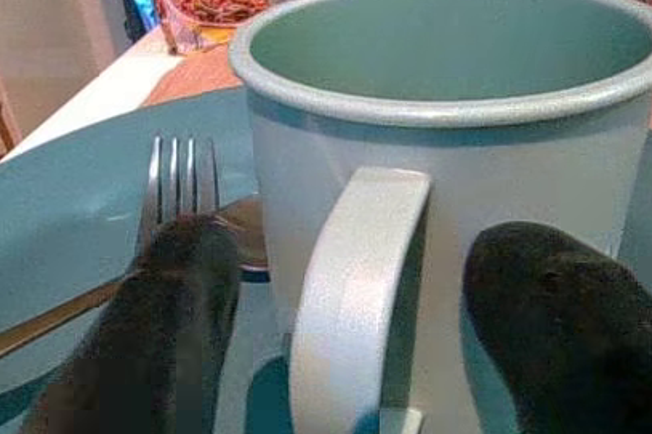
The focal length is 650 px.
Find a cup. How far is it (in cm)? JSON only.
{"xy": [426, 112], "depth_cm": 9.7}
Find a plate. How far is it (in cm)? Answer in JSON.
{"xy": [42, 228], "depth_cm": 20.3}
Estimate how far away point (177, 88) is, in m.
0.354
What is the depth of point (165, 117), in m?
0.231
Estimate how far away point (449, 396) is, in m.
0.123
